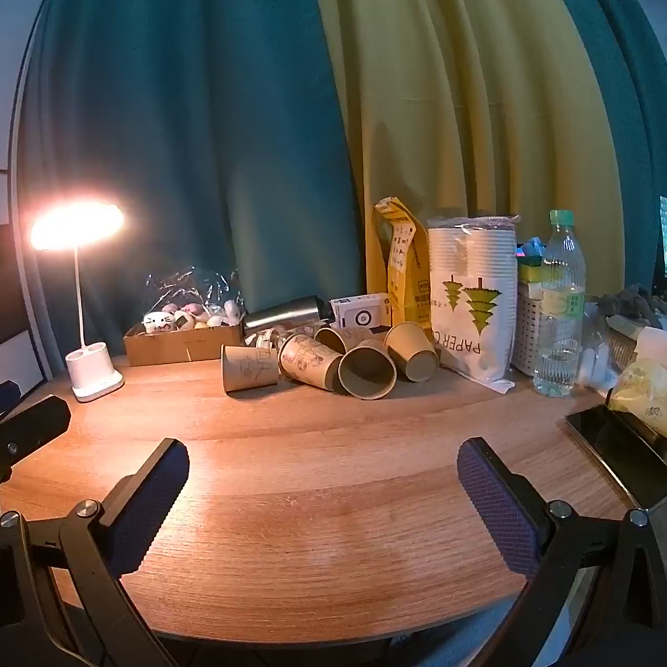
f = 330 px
Suppose I rotate this shot 90° counterclockwise to make it portrait. Will the white desk lamp sit lower or higher in the frame than the tan sketched paper cup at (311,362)?
lower
Which way would a fan aimed from the tan sketched paper cup at the white desk lamp push the air, left or right as seen by the camera?
left
